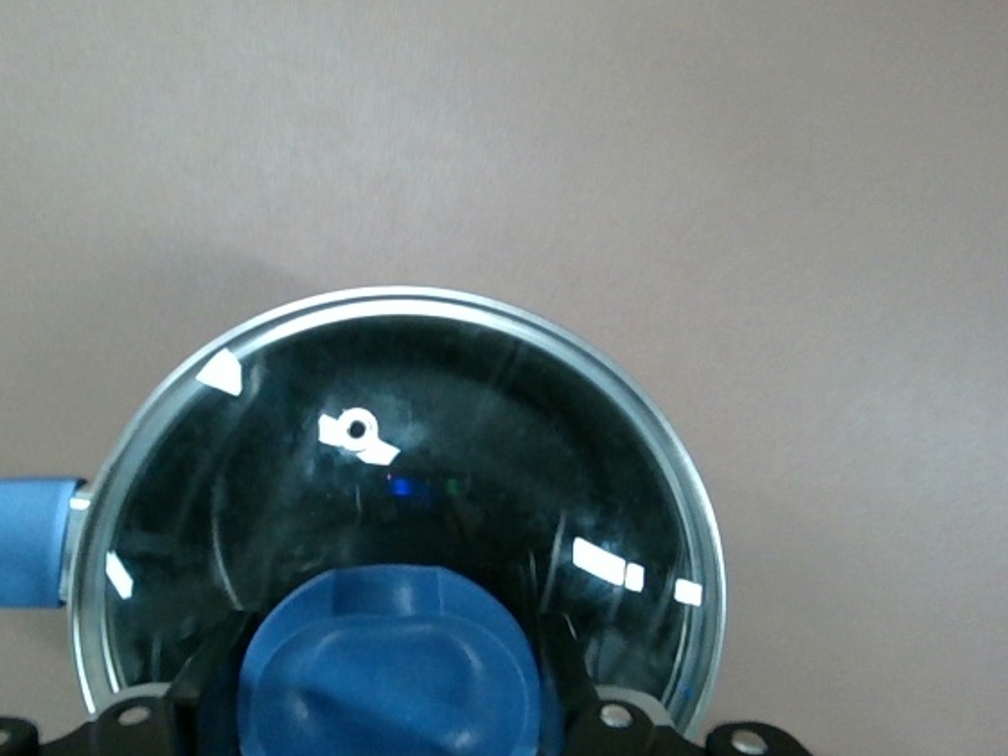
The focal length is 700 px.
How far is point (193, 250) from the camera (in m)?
0.254
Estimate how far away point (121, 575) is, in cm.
16.5
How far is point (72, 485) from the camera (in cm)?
19.5
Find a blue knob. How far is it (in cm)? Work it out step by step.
Pixel: (392, 659)
Edges: (238, 684), (543, 684)
Size in the image = 543 − 238 = 305 px
Physical size ≈ 5.8 cm
Distance = focal length × physical size ÷ size in the image = 700 × 5.8 ÷ 305 = 13.3 cm
